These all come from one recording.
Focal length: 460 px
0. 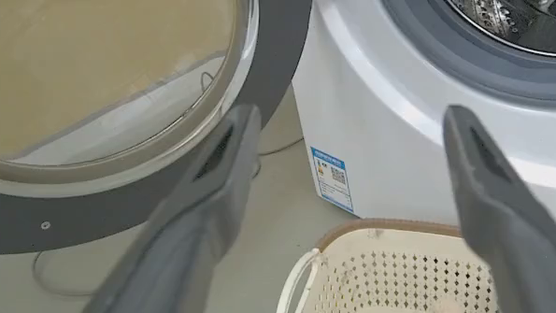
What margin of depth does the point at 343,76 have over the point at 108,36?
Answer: Compared with the point at 108,36, the point at 343,76 is farther from the lens by 17.5 centimetres.
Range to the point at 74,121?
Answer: The point at 74,121 is at a depth of 40.8 centimetres.
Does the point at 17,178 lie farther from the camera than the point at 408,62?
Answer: no
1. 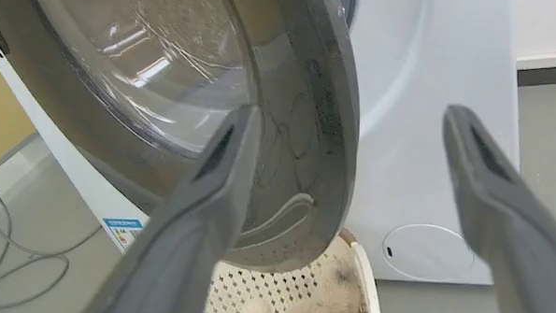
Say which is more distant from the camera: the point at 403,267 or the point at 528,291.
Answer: In terms of distance to the camera, between the point at 403,267 and the point at 528,291 the larger belongs to the point at 403,267.
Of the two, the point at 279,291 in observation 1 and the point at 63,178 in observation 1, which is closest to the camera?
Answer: Of the point at 279,291 in observation 1 and the point at 63,178 in observation 1, the camera is closer to the point at 279,291 in observation 1.
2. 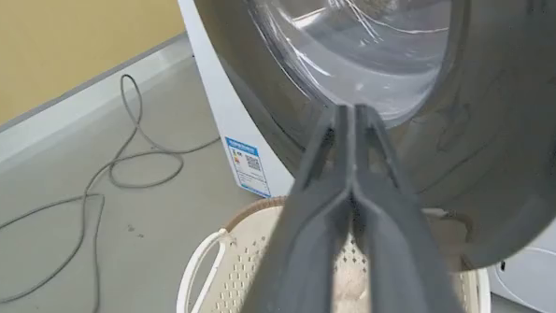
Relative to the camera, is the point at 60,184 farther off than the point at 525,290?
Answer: yes
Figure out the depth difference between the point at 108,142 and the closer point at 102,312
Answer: The extra depth of the point at 108,142 over the point at 102,312 is 34.9 centimetres.
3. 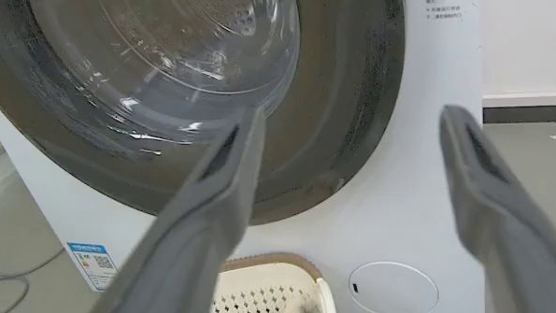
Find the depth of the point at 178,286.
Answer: The estimated depth of the point at 178,286 from the camera is 7.3 centimetres.
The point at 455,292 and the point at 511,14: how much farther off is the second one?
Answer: From the viewpoint, the point at 511,14 is farther than the point at 455,292 by approximately 24.1 centimetres.
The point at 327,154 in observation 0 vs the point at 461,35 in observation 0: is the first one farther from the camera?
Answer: yes
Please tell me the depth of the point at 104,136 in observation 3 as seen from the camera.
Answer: The range from the camera to the point at 104,136 in observation 3 is 55.8 centimetres.
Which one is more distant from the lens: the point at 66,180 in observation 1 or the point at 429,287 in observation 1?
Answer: In terms of distance to the camera, between the point at 66,180 in observation 1 and the point at 429,287 in observation 1 the larger belongs to the point at 66,180 in observation 1.
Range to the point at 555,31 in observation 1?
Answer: Seen from the camera, the point at 555,31 in observation 1 lies at a depth of 81.3 centimetres.
